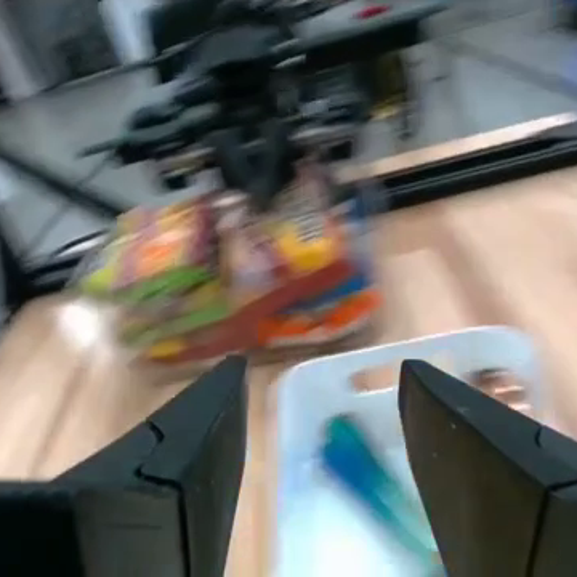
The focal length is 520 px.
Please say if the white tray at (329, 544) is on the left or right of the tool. Right.
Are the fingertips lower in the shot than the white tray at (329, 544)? No.
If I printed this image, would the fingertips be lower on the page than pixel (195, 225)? Yes.
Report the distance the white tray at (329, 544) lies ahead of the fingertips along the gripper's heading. 5 in.
